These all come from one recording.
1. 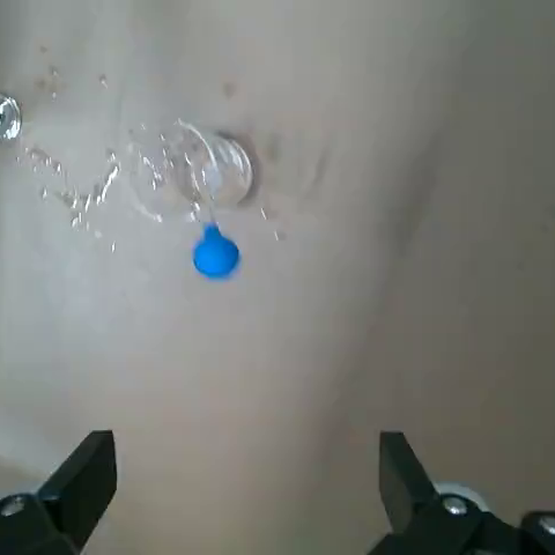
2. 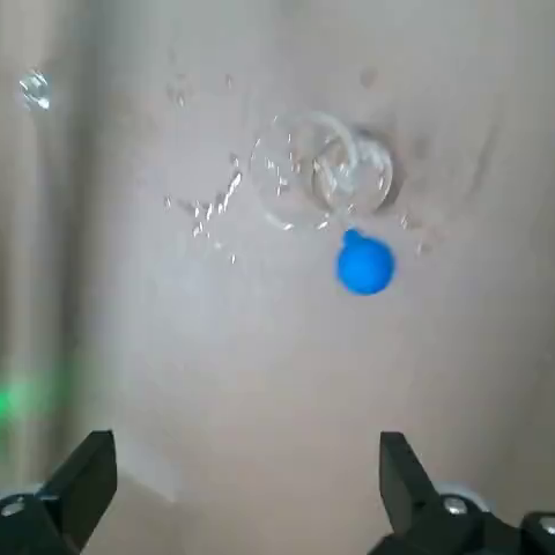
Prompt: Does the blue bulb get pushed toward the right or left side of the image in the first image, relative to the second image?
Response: left

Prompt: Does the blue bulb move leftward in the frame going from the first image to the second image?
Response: no

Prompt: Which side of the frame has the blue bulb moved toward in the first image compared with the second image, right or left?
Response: left

